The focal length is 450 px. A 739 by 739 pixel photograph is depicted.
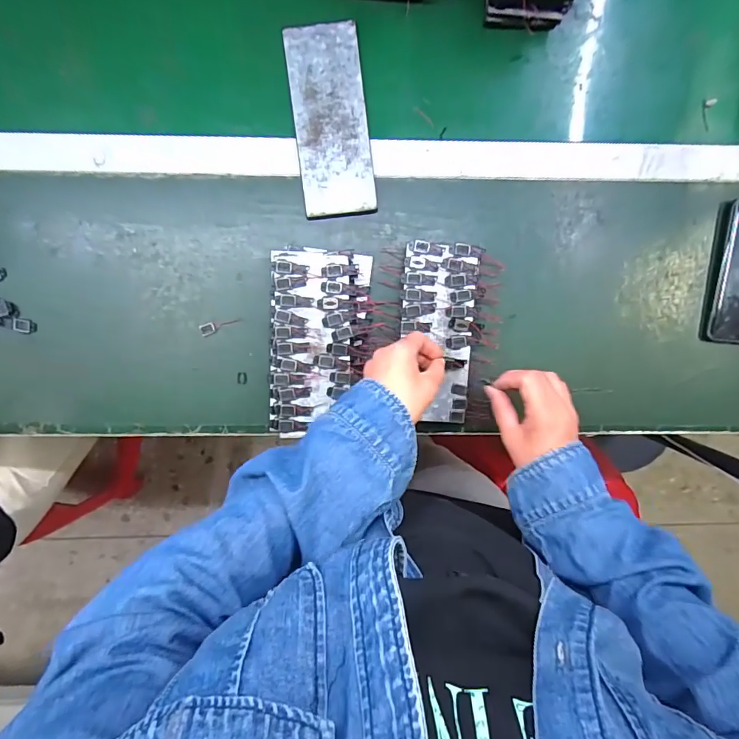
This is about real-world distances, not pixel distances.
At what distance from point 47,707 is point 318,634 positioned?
0.499ft

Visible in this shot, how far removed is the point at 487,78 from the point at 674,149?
9.17 inches

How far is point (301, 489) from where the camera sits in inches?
13.99

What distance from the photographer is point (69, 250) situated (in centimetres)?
51.1

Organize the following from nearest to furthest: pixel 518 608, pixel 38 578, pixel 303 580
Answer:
pixel 303 580 → pixel 518 608 → pixel 38 578

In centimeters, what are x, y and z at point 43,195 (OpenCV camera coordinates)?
(-36.2, -19.3, 50.3)

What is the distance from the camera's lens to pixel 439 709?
0.212 m

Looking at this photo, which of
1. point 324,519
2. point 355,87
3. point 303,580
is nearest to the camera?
point 303,580

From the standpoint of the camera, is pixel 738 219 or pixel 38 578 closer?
pixel 738 219

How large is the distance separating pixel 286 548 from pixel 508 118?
51.2cm

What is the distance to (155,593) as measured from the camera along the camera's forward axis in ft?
0.973

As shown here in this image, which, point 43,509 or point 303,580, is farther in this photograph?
point 43,509

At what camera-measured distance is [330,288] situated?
19.24 inches

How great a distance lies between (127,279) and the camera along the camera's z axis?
51.9 cm

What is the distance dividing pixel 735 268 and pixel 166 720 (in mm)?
663

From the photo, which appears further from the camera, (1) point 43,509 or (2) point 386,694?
(1) point 43,509

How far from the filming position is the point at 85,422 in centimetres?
53.4

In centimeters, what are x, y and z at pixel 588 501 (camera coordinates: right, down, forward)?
(19.8, 11.9, 41.1)

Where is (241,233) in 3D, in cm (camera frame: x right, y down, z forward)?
(-14.6, -15.6, 51.8)

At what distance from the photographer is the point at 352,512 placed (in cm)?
36.6

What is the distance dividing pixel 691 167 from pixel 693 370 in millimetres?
238

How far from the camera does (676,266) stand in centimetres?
54.0

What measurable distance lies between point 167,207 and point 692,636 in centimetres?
63.5
